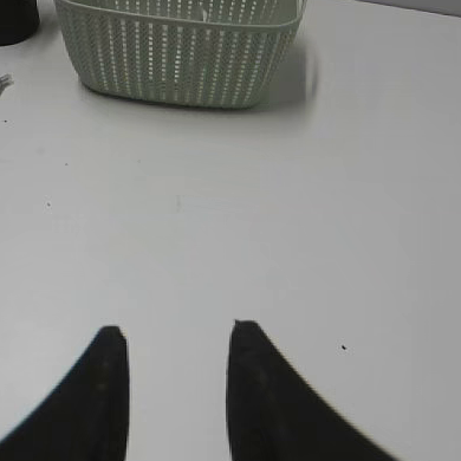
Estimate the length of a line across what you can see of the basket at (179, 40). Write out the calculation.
Physical size ~ 18.5 cm
Edges: (66, 48), (287, 48)
Size in the image = 287 - 66 = 221 px
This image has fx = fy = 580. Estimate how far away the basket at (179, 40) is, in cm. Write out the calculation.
Depth = focal length * physical size / size in the image = 580 * 18.5 / 221 = 48.6 cm
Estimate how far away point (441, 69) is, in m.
0.58
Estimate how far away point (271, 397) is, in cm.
8.9
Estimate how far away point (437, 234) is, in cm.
44.6
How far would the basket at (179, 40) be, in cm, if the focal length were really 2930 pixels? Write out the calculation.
Depth = focal length * physical size / size in the image = 2930 * 18.5 / 221 = 245.3 cm
